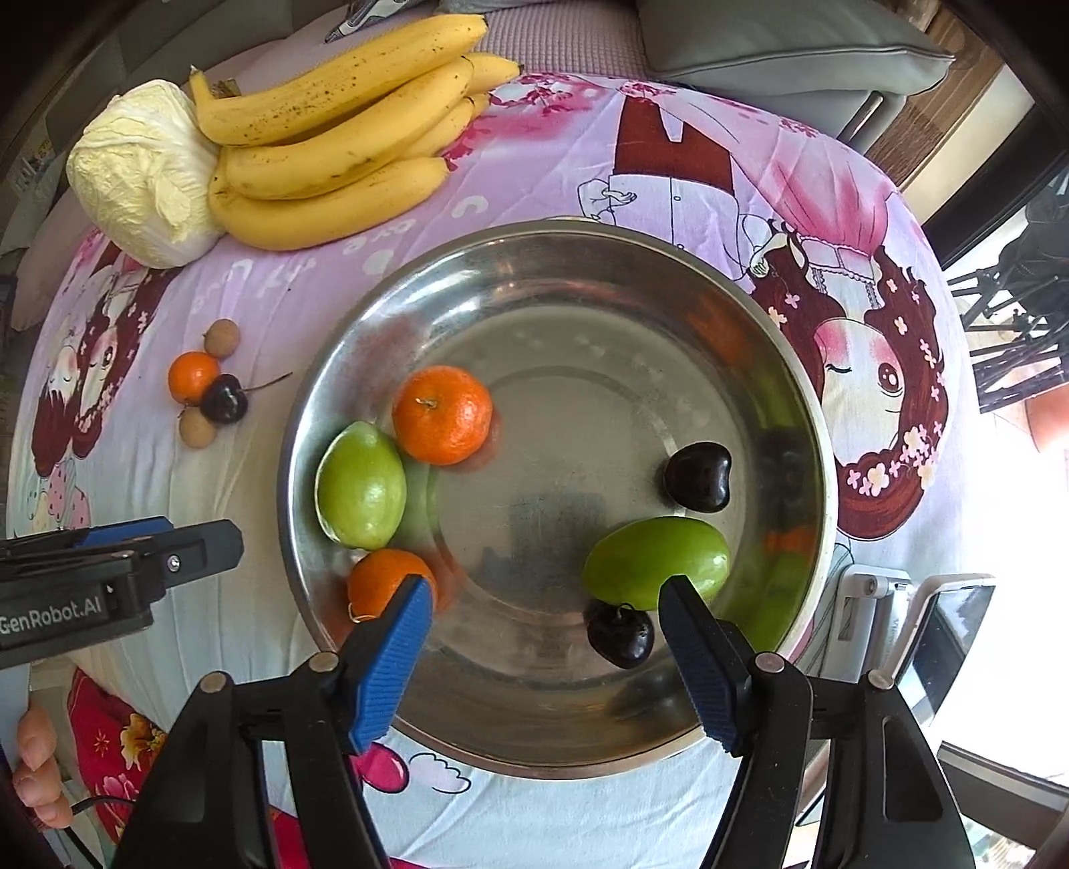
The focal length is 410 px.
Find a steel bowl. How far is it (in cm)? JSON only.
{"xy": [614, 351], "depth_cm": 18.3}
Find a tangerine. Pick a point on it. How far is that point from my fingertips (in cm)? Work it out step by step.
Where the fingertips would meet: at (544, 583), depth: about 12.9 cm
Tangerine: at (443, 408), depth: about 14.9 cm
Ahead = object depth - fingertip depth = 14.9 - 12.9 = 2.0 cm
Right of the fingertips: about -3.8 cm
Down from the fingertips: about -5.9 cm
Straight-line distance = sqrt(ahead^2 + right^2 + down^2) = sqrt(2.0^2 + (-3.8)^2 + (-5.9)^2) = 7.3 cm
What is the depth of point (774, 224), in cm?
19.3
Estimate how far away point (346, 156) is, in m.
0.153
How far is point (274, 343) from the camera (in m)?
0.191
